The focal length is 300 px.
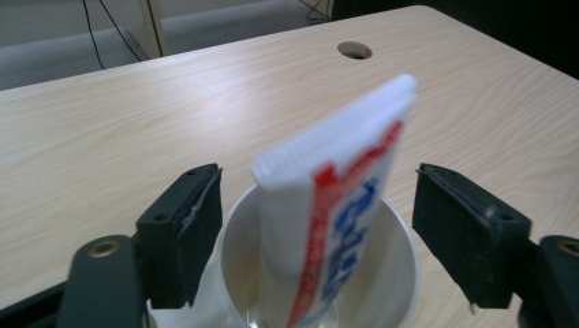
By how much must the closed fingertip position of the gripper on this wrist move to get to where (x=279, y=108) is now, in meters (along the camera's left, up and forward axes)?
(0.021, 0.066, 0.202)

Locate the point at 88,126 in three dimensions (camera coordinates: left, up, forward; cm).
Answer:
(18.6, 3.5, 27.2)

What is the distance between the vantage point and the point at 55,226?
20.7 cm

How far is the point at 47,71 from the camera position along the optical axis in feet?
3.989

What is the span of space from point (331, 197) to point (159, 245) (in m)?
0.044

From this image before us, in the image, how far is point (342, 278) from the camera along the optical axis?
0.122 meters

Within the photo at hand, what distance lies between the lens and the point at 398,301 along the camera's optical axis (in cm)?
11.7

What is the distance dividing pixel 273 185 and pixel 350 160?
2.3cm

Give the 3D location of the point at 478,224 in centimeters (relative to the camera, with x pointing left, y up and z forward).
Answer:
(-4.6, -1.5, 7.2)

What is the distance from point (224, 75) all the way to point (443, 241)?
0.311m

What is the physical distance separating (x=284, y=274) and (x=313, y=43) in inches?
14.90

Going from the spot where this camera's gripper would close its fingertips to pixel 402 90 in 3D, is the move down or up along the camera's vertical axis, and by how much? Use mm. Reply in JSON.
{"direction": "up", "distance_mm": 29}

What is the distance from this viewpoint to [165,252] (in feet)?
0.222

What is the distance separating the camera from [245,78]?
34.4 cm

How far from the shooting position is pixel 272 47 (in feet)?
1.297

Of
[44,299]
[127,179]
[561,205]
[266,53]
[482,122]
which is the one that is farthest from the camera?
[266,53]

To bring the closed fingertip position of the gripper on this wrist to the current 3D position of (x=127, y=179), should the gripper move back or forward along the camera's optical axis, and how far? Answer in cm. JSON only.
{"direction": "forward", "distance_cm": 12.5}

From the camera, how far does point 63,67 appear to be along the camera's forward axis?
1.239m

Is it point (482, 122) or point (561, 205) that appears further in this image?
point (482, 122)

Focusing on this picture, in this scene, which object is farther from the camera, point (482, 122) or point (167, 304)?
point (482, 122)

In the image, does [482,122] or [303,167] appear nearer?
[303,167]

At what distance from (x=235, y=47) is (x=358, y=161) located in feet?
1.158

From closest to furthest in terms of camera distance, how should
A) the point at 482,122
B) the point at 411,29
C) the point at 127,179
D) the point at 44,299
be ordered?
the point at 44,299, the point at 127,179, the point at 482,122, the point at 411,29

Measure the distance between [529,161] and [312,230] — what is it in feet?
1.055

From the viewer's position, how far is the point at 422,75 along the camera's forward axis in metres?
0.387

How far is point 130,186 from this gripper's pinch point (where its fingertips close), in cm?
18.3

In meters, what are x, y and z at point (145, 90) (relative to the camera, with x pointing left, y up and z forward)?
(0.153, 0.078, 0.312)
